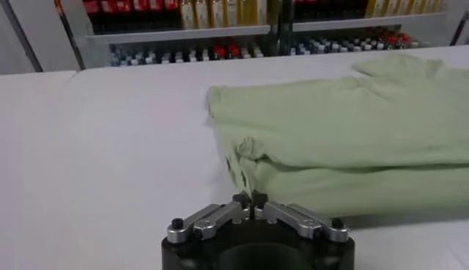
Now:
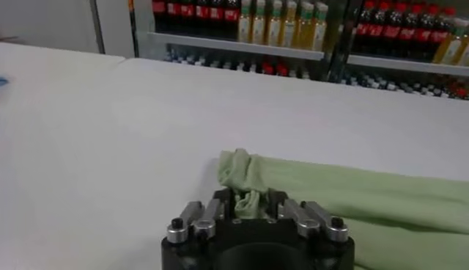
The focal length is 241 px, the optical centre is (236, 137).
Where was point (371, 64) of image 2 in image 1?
[314, 28]
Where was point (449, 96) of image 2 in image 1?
[384, 46]
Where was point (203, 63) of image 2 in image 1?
[154, 58]
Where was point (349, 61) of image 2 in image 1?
[294, 30]
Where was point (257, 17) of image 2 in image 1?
[198, 1]
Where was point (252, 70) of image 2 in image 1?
[205, 56]
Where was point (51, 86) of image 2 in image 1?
[8, 116]
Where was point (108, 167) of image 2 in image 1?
[102, 181]
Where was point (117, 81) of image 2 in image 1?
[78, 97]
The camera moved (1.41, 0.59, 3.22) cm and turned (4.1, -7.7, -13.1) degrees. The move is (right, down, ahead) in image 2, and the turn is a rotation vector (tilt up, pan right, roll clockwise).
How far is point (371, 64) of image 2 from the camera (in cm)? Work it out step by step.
In image 1: (314, 28)
Lens distortion: small
Corrected for the turn = (314, 28) rotated by (-4.1, 7.7, 13.1) degrees = (371, 67)
Parallax in y = 67 - 64 = 3 px, too small to triangulate
Depth by eye: about 119.0 cm
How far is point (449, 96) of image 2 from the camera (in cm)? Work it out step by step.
In image 1: (384, 46)
Lens distortion: small
Corrected for the turn = (384, 46) rotated by (-4.1, 7.7, 13.1) degrees = (446, 99)
Parallax in x = 446 - 449 = -3 px, too small to triangulate
Depth by eye: about 125.7 cm
